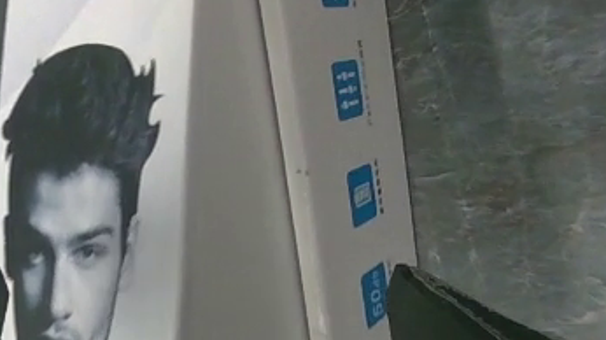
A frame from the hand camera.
1. Left or right of the claw is the box at <97, 76>?
left
2. How far in the gripper's pointing direction does the box at <97, 76> lie beyond the fingertips, in cm? Roughly is fine.
5
